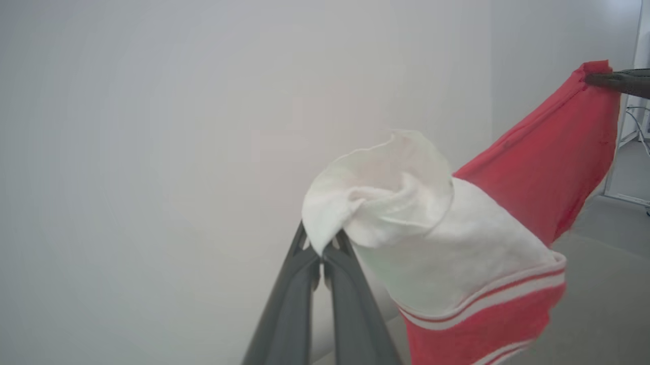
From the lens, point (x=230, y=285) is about 486 mm away.
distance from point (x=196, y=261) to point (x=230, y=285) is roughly 85 mm
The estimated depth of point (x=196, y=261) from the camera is 449 mm.
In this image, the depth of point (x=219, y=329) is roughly 509 mm.
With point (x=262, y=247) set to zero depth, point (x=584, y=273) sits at 71 mm.
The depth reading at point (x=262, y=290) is 501 mm.
